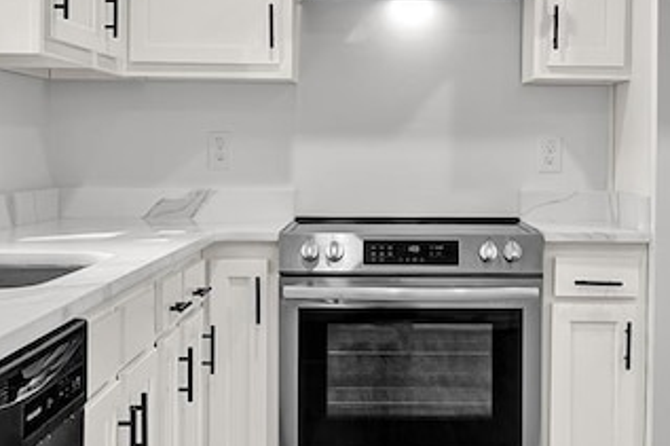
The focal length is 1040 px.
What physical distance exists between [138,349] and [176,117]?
1.61 metres

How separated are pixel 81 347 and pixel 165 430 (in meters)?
0.84

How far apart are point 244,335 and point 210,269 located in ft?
0.74

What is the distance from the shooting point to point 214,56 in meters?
3.42

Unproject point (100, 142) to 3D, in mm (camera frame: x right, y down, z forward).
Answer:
(-842, -291, 3777)

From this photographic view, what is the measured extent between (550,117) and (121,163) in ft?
5.10

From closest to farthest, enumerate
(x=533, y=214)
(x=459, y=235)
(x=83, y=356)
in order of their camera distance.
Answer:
(x=83, y=356)
(x=459, y=235)
(x=533, y=214)

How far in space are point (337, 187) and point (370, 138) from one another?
214mm

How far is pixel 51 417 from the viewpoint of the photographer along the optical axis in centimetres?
167

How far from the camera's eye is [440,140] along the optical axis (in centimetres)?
372

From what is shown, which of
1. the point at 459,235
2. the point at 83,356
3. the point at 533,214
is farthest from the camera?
the point at 533,214

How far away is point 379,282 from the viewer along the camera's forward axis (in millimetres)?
3128

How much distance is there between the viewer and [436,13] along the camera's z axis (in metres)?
3.68

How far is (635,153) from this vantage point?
10.9ft

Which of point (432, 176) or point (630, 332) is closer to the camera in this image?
point (630, 332)

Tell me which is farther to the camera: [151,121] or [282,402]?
[151,121]

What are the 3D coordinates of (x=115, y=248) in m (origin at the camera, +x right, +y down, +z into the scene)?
(-0.55, 0.06, 2.62)

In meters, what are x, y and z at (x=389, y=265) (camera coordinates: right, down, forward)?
(0.17, 0.13, 3.12)

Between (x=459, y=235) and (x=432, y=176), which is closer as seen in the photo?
(x=459, y=235)

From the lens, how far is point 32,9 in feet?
8.70

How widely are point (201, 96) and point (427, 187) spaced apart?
34.6 inches

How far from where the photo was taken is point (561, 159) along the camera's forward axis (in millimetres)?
3686

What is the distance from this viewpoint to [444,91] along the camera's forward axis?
12.2ft
